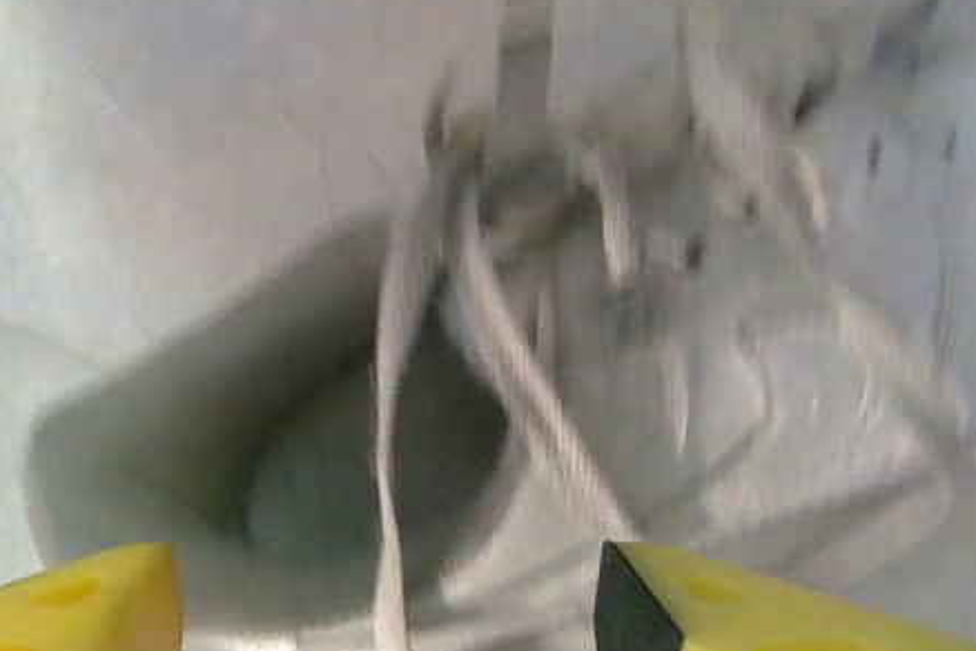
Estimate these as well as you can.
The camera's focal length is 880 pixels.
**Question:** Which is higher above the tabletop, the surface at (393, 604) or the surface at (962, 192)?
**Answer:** The one that's higher is the surface at (393, 604).

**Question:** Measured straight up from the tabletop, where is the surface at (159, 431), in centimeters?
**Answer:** The surface at (159, 431) is 9.8 centimeters above the tabletop.

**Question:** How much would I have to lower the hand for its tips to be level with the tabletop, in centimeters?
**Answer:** To bring its tips level with the tabletop, the hand must descend 13.8 centimeters.

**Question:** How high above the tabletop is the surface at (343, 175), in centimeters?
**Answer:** The surface at (343, 175) is 0.0 centimeters above the tabletop.

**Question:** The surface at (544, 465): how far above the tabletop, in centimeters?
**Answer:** Relative to the tabletop, the height of the surface at (544, 465) is 9.3 centimeters.

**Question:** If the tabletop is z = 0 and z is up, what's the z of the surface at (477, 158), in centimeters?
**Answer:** The surface at (477, 158) is 11.0 centimeters above the tabletop.

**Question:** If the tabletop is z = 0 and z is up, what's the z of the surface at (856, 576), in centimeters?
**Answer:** Relative to the tabletop, the height of the surface at (856, 576) is 0.0 centimeters.

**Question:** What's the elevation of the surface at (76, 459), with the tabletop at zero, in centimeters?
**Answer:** Measured up from the tabletop, the surface at (76, 459) is at 11.3 centimeters.

